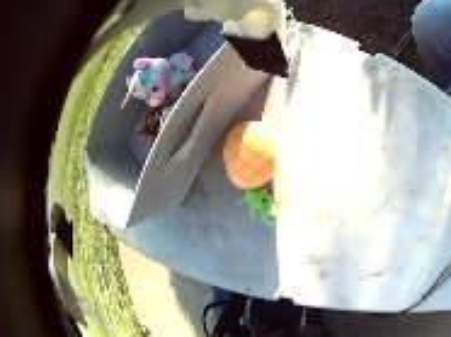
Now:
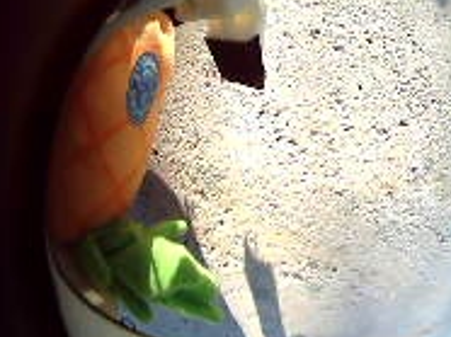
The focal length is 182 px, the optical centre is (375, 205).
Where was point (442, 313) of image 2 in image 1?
[387, 260]
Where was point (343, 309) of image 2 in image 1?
[332, 239]
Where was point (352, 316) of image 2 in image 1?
[336, 244]
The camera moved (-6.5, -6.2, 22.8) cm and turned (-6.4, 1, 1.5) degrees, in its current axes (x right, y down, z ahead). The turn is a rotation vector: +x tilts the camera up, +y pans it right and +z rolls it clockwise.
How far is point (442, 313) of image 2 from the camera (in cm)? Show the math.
Match in image 1: (387, 260)
Lens distortion: too large to triangulate
Depth ≈ 21.2 cm
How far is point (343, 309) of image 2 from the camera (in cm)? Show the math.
Match in image 1: (332, 239)
Lens distortion: too large to triangulate
Depth ≈ 14.7 cm
